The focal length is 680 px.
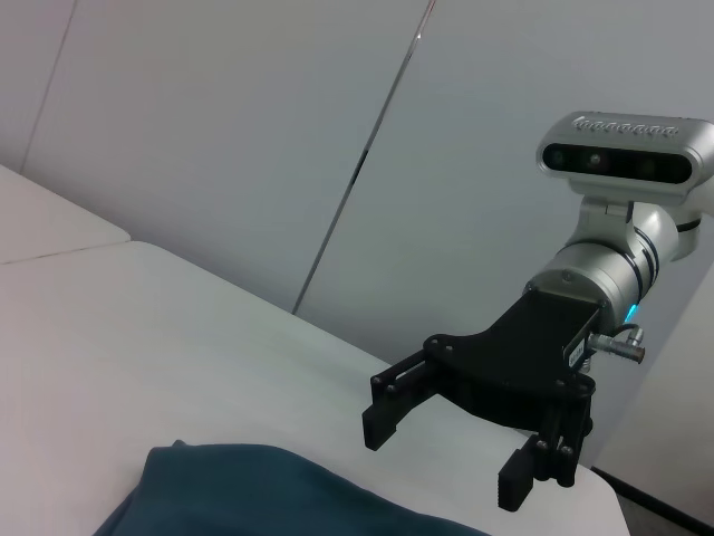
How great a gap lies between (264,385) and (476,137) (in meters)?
0.355

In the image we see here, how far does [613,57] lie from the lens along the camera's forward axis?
68.7 centimetres

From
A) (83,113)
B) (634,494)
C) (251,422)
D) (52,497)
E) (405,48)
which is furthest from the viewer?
(634,494)

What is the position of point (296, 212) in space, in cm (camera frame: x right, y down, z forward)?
(-6.3, -7.0, 79.6)

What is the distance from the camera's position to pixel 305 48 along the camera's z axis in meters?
0.758

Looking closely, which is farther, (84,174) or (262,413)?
(84,174)

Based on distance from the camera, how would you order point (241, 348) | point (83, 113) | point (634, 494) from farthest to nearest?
point (634, 494) > point (83, 113) > point (241, 348)

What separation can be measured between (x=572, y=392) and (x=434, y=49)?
0.512 metres

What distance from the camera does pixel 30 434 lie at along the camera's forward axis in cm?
39.2

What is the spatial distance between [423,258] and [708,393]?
186.6cm

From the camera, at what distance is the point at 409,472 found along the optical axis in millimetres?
543

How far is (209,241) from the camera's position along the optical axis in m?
0.827

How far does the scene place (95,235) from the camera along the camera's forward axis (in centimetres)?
75.3

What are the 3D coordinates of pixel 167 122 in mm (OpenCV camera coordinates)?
(-216, -179, 812)

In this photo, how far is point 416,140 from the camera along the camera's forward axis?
748 mm

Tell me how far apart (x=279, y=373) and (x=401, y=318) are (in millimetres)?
217

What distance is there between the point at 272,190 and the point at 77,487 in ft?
1.580

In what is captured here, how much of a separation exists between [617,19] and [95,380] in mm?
585

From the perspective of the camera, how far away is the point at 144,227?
2.768 ft

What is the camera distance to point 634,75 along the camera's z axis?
68.6 centimetres

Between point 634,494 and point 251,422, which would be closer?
point 251,422

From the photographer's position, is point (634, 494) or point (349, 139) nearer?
point (349, 139)

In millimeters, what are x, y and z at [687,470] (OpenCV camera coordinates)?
(1144, 671, 2324)
